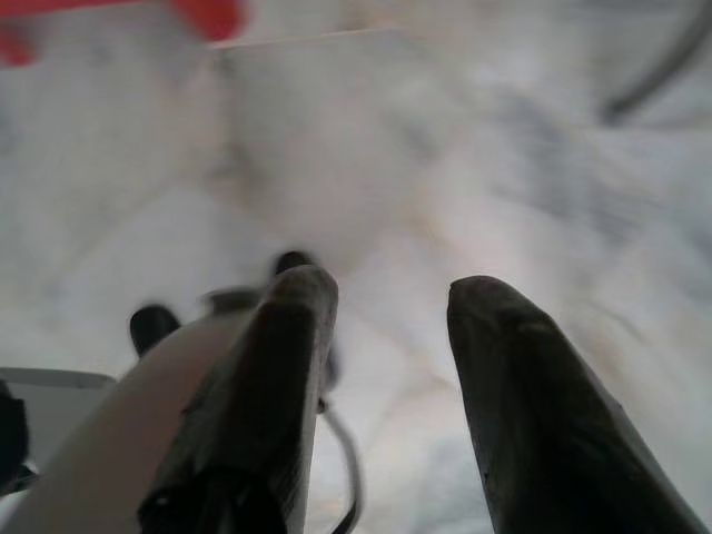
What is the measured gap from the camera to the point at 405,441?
0.625 metres

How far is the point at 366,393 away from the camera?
61.8 cm

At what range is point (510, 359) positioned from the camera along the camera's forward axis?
0.066 meters

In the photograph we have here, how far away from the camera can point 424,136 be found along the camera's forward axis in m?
0.563

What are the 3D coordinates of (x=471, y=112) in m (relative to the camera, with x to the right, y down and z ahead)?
(0.144, -0.186, 0.557)

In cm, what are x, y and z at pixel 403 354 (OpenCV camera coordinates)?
(6.4, 12.4, 60.6)

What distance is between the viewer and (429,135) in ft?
1.845

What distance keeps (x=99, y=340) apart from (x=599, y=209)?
0.692 metres

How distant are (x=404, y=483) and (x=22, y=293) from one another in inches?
23.47

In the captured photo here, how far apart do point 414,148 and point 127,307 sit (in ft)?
1.447

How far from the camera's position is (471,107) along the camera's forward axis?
0.557 metres

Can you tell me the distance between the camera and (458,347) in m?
0.093

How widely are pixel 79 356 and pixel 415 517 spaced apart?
1.737 feet

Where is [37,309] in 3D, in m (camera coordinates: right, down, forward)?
(-0.443, 0.066, 0.623)

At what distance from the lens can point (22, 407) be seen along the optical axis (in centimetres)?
31.0

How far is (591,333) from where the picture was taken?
592 millimetres

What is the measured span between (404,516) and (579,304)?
386mm
